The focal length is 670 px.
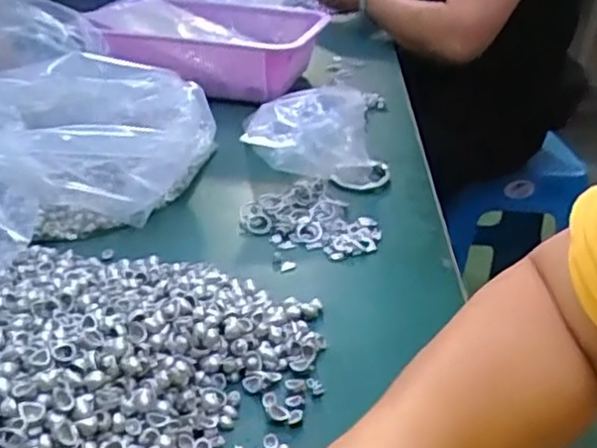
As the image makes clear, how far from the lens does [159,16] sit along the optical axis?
2.904ft

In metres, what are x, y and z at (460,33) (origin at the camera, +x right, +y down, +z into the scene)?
(0.230, -0.270, 0.954)

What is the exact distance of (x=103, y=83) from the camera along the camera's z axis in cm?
63.2

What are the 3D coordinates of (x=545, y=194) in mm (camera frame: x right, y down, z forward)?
(469, -55, 1274)

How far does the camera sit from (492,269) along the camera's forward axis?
1639mm

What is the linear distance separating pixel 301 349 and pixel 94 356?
12.8 cm

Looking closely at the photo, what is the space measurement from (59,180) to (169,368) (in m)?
0.209

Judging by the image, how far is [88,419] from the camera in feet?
1.092

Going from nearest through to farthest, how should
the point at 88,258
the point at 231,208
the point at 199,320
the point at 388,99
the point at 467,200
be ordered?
the point at 199,320
the point at 88,258
the point at 231,208
the point at 388,99
the point at 467,200

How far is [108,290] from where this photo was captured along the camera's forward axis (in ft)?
1.413

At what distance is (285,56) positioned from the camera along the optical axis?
0.789 m

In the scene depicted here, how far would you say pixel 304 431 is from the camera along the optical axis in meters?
0.372

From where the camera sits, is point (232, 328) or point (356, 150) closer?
point (232, 328)

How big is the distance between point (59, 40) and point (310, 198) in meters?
0.333

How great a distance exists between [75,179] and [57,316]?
16.4 cm

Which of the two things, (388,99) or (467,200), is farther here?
(467,200)

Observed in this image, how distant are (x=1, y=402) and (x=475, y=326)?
0.234 metres

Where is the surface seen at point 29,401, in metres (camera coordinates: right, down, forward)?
(-0.130, 0.086, 0.327)

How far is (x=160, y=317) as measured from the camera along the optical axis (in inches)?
16.17

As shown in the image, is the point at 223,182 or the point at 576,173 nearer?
the point at 223,182

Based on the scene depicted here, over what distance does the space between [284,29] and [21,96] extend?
1.581 ft

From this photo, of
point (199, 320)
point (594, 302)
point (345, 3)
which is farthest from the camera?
point (345, 3)

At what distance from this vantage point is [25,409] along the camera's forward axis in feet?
1.059
